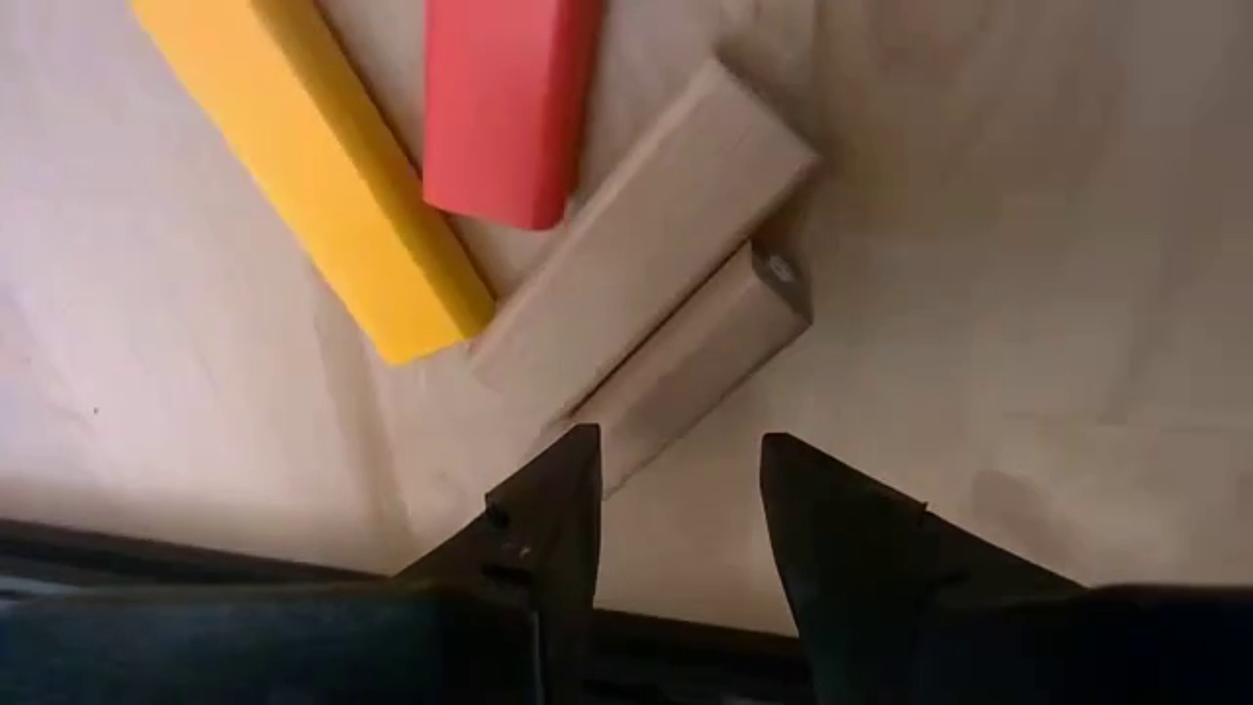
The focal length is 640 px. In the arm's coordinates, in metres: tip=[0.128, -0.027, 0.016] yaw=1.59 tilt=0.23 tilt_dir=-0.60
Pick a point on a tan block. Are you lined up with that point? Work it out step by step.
Tan block: pixel (690, 361)
Spot straight below the gripper: (696, 406)
Error right in the picture ~ -0.002 m
Error up in the picture ~ 0.010 m
Picture right, in the arm's axes = (cos(yaw), sin(yaw)) = (cos(1.59), sin(1.59)) = (-0.019, 1.000)
Picture up, in the arm's axes = (-sin(yaw), cos(yaw)) = (-1.000, -0.019)
Move = error right * picture right + error up * picture up = -0.002 * (-0.019, 1.000) + 0.010 * (-1.000, -0.019) = (-0.010, -0.002) m
Goal = tip + move = (0.128, -0.027) + (-0.010, -0.002) = (0.118, -0.029) m
Distance to move = sqrt((-0.010)**2 + (-0.002)**2) = 0.010 m
Lined up (within 0.02 m)? 0.010 < 0.02, so yes
